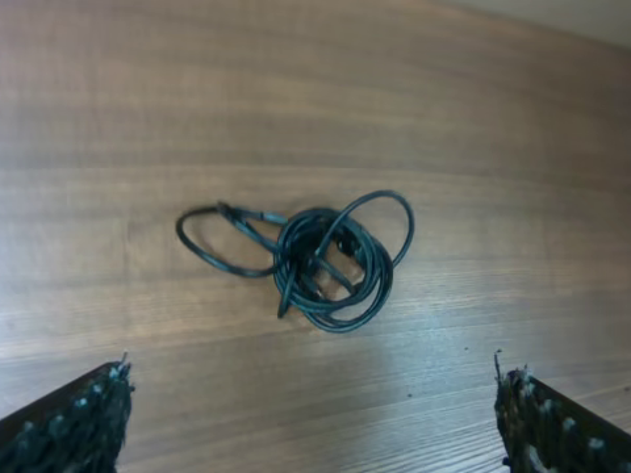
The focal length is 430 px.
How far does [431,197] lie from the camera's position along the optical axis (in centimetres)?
47.0

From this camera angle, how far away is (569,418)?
71 mm

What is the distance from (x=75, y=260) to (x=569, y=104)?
65.0cm

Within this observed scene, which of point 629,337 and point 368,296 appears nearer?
point 368,296

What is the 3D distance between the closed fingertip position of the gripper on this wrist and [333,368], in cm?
30.2

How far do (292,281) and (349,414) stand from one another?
0.444 feet

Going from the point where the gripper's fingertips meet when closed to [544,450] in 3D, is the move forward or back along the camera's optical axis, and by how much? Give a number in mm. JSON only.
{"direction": "back", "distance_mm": 17}

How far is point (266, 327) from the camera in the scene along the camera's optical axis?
0.368 m

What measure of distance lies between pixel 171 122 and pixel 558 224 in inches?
18.80

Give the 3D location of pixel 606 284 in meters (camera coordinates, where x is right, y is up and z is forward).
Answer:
(0.386, -0.064, 0.556)

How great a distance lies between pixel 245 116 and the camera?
0.402m

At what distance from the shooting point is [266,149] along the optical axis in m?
0.403

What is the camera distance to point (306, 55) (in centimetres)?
44.3

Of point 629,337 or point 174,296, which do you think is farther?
point 629,337

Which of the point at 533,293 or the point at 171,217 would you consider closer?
the point at 171,217

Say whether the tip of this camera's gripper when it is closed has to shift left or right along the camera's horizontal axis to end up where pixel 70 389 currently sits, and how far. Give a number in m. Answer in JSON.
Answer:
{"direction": "left", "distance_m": 0.044}

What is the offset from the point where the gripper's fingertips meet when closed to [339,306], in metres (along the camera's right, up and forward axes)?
(0.021, -0.026, 0.268)

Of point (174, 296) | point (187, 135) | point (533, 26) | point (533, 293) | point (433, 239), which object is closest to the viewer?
point (174, 296)

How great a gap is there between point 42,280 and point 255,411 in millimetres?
192

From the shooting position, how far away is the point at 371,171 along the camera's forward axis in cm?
44.5

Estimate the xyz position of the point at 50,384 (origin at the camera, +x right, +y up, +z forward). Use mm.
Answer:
(-187, -105, 300)

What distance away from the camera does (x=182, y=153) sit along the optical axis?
14.60 inches

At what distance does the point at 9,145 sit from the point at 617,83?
0.806 m

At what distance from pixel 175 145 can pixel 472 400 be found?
383 millimetres

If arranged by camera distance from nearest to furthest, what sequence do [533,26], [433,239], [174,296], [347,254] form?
1. [174,296]
2. [347,254]
3. [433,239]
4. [533,26]

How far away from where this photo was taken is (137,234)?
34.4 centimetres

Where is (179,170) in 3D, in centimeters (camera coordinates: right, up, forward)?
(-11.7, 5.7, 36.7)
